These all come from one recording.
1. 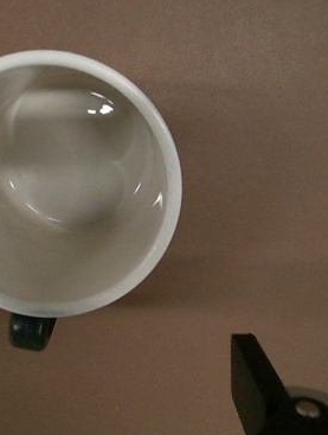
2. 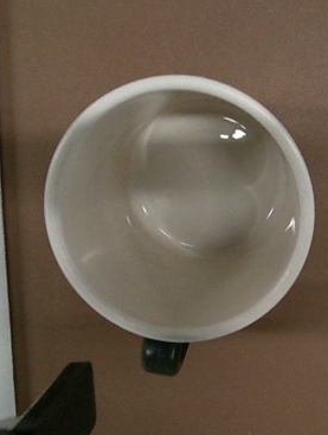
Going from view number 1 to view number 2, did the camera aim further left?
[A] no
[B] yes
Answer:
B
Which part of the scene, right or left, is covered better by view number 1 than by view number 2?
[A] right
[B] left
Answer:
A
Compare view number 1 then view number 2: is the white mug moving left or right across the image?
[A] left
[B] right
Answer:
B
